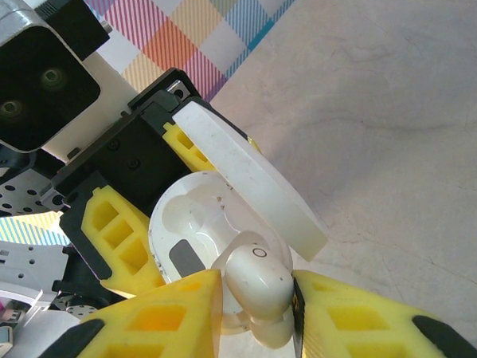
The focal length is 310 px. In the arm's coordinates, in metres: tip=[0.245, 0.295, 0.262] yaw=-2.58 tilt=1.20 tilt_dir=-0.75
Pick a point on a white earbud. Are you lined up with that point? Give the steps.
White earbud: pixel (259, 274)
Going straight down, the gripper lands at: (256, 286)
Offset right in the image ≈ 0.010 m
Offset up in the image ≈ -0.003 m
Image right, in the arm's axes = (cos(yaw), sin(yaw)) = (cos(-2.58), sin(-2.58)) = (-0.846, -0.533)
Image up, in the arm's axes = (-sin(yaw), cos(yaw)) = (0.533, -0.846)
Move = offset right × image right + offset up × image up = 0.010 × (-0.846, -0.533) + (-0.003) × (0.533, -0.846) = (-0.010, -0.003) m
Target = tip + move = (0.245, 0.295) + (-0.010, -0.003) = (0.235, 0.292) m
Distance to move = √((-0.010)² + (-0.003)²) = 0.010 m
Lined up (within 0.02 m)? 0.010 < 0.02, so yes
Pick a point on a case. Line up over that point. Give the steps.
Case: pixel (188, 215)
Going straight down, the gripper lands at: (256, 286)
Offset right in the image ≈ -0.022 m
Offset up in the image ≈ 0.026 m
Image right, in the arm's axes = (cos(yaw), sin(yaw)) = (cos(-2.58), sin(-2.58)) = (-0.846, -0.533)
Image up, in the arm's axes = (-sin(yaw), cos(yaw)) = (0.533, -0.846)
Move = offset right × image right + offset up × image up = -0.022 × (-0.846, -0.533) + 0.026 × (0.533, -0.846) = (0.032, -0.010) m
Target = tip + move = (0.245, 0.295) + (0.032, -0.010) = (0.277, 0.285) m
Distance to move = √(0.032² + (-0.010)²) = 0.034 m
Lined up before moving (within 0.02 m)? 0.034 ≥ 0.02, so no
